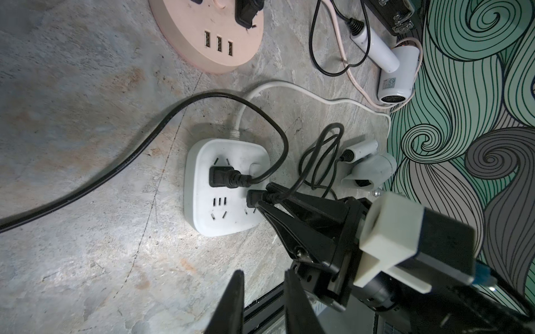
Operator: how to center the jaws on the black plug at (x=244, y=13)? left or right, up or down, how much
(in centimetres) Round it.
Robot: The offset is 2 cm to the left and 13 cm up.
